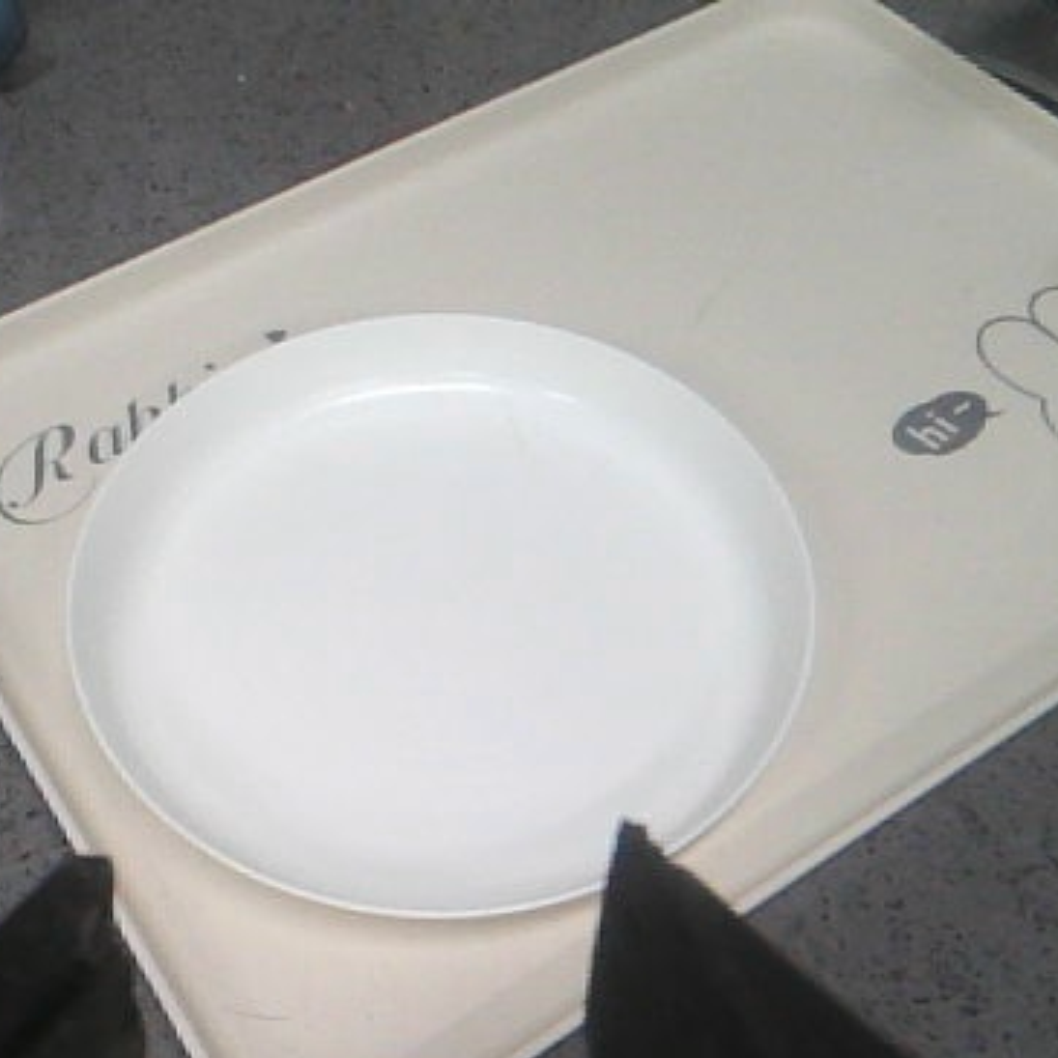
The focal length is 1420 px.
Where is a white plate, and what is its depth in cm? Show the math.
Location: (442, 595)
Edge pixels: (68, 615), (810, 615)
Size in the image = 810 - 68 = 742 px
Real size: about 18.2 cm
Depth = focal length * real size / size in the image = 1420 * 18.2 / 742 = 34.8 cm
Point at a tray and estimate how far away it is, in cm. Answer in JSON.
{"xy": [931, 297], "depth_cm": 42.6}
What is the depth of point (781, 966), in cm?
9.8
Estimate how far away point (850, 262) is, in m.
0.436
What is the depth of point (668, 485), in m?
0.384
